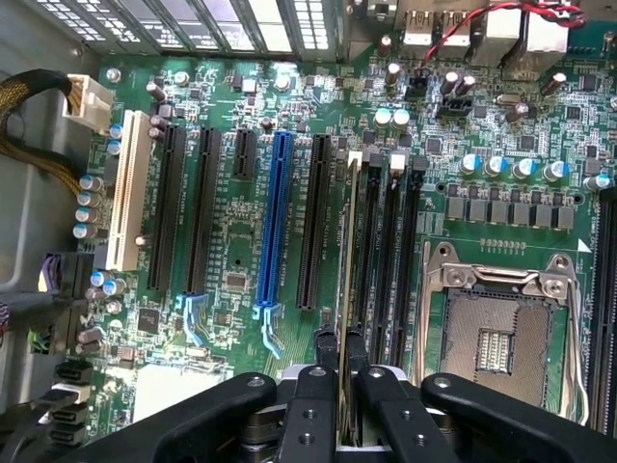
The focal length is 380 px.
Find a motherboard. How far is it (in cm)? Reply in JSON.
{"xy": [266, 203], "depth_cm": 19.9}
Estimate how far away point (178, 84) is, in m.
0.213
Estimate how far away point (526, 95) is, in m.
0.191
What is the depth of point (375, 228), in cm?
19.4
